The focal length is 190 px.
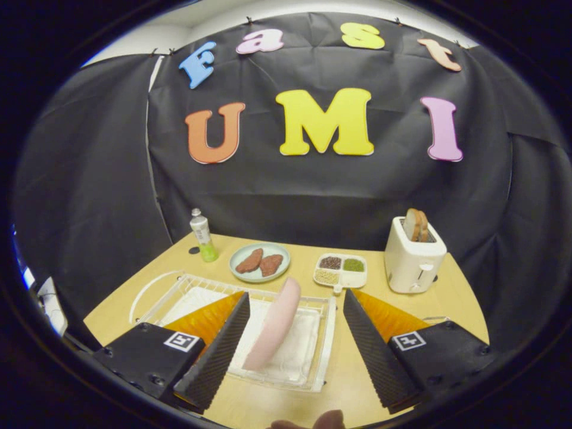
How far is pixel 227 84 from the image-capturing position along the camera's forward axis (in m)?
0.60

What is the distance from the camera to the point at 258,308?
412 millimetres

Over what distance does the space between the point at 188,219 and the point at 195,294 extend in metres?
0.60

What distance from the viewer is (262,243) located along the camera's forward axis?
0.71 metres

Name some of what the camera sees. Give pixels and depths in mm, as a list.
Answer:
- pink plate (274, 325): 215 mm
- white dish rack (328, 334): 242 mm

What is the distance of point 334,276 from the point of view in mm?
519

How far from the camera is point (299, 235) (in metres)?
0.80

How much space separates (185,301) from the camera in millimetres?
424

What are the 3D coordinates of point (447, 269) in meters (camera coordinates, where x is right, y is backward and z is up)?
(0.546, -0.448, -0.212)

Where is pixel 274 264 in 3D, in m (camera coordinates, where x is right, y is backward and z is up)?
(-0.038, -0.584, -0.181)

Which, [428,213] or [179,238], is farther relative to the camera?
[179,238]

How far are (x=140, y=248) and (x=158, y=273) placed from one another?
34.8 centimetres

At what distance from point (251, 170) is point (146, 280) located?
63.5 cm

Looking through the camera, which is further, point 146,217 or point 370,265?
point 146,217

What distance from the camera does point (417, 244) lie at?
14.90 inches

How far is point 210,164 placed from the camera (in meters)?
0.78

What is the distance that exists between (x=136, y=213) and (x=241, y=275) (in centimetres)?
67.2

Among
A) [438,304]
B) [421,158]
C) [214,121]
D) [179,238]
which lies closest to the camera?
[438,304]
